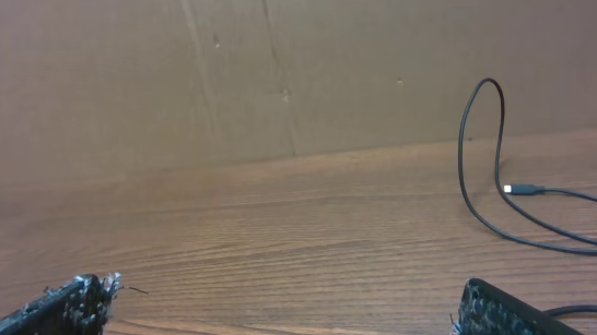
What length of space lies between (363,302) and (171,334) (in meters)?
0.185

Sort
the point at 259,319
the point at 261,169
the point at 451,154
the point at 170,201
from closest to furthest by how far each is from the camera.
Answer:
1. the point at 259,319
2. the point at 451,154
3. the point at 170,201
4. the point at 261,169

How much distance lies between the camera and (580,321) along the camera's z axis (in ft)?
0.891

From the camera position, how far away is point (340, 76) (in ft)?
1.922

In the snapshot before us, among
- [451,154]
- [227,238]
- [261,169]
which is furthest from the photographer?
[261,169]

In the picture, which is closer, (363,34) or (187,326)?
(187,326)

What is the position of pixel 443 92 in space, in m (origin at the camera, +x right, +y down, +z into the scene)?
(0.229, -0.119, 0.564)

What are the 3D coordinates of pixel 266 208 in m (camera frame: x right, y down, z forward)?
(-0.047, 0.060, 0.511)

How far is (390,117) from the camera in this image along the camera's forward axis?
0.597m

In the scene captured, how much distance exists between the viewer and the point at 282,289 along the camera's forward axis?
1.182 feet

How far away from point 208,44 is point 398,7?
31.6 cm

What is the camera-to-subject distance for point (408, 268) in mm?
352

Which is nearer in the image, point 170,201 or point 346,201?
point 346,201

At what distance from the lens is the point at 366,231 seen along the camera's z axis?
41.9 cm

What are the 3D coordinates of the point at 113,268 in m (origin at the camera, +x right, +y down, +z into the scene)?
(-0.239, 0.131, 0.449)

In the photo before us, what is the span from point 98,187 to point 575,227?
30.78 inches

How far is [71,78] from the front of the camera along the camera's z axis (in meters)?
0.690

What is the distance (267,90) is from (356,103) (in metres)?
0.157

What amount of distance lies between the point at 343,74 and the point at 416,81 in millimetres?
114

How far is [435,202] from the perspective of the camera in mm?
445

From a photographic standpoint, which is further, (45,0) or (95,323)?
(45,0)

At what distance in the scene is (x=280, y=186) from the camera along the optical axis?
56.7 cm

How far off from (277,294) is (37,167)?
757 mm
